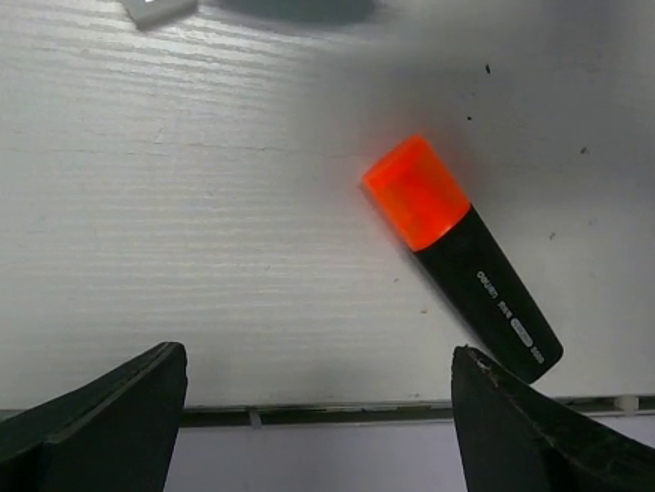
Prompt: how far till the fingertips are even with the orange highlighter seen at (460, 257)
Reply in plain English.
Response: Roughly 6.1 cm.

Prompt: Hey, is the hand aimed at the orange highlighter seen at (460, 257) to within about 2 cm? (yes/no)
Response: No

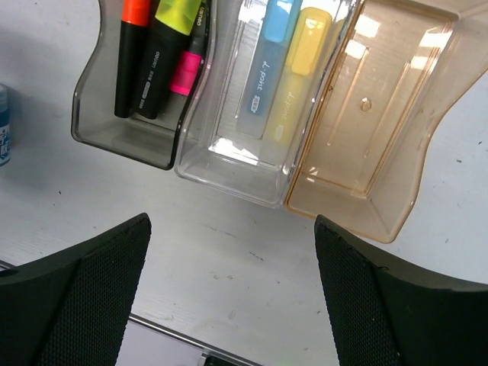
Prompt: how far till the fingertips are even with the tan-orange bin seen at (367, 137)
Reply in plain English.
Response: Roughly 10.6 cm.

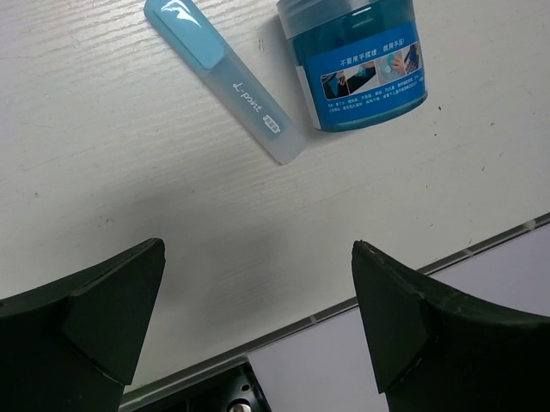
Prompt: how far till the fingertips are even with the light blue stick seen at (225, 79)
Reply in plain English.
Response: Roughly 9.4 cm.

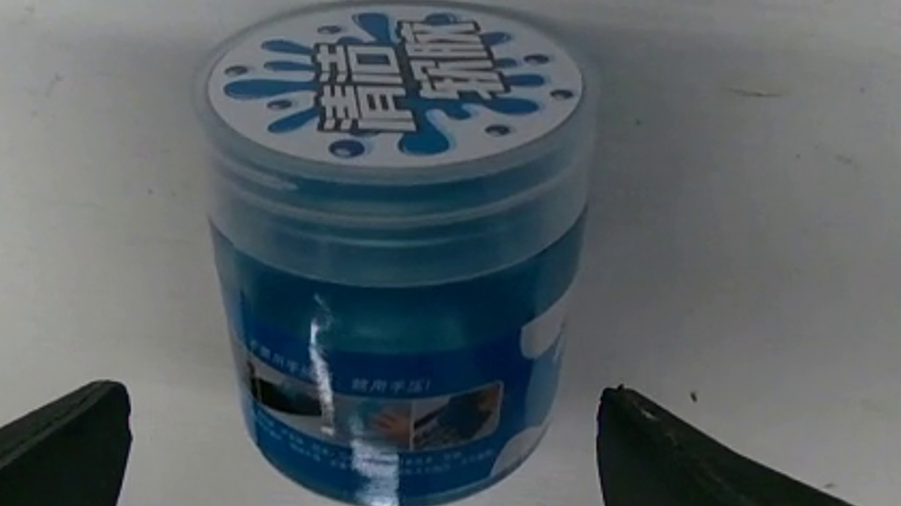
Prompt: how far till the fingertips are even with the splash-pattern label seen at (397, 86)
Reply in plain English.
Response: Roughly 2.6 cm.

